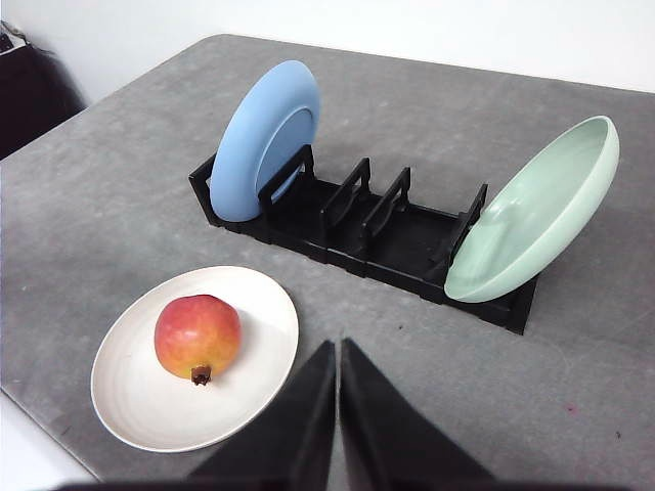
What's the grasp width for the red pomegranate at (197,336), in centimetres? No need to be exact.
8 cm
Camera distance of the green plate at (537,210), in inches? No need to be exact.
18 in
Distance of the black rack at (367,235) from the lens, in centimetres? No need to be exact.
48 cm
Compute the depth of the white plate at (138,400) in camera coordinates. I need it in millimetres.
434 mm
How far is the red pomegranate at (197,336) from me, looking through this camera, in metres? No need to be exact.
0.41 m
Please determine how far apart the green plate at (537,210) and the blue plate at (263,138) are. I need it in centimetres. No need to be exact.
28 cm
